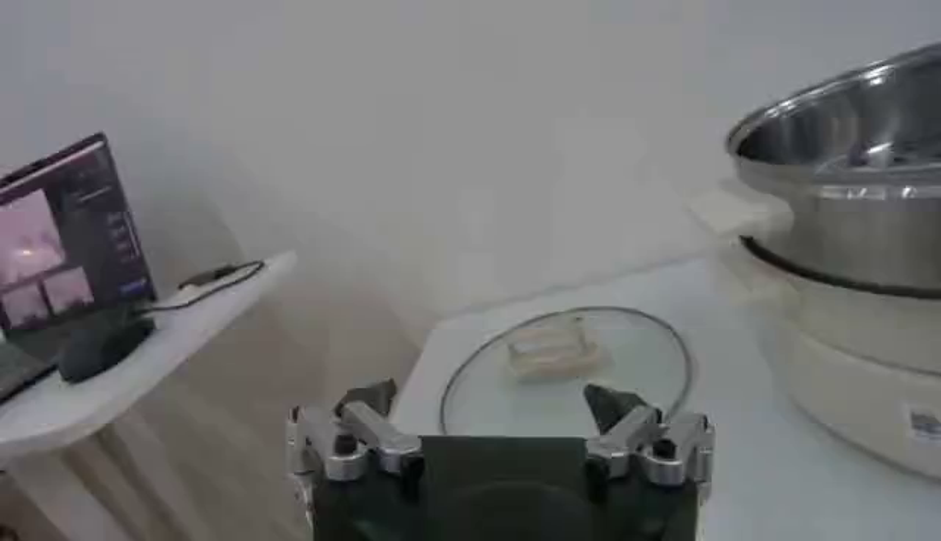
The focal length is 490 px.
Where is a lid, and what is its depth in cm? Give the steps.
Pixel: (609, 346)
Opposite edges: (458, 371), (691, 371)
Span in pixels = 691 - 458 = 233 px
Actual span ≈ 29.1 cm
Depth = focal length * actual span / span in pixels = 490 * 29.1 / 233 = 61.2 cm
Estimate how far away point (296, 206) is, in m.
0.819
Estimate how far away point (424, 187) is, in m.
0.751
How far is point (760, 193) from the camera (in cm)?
32.3
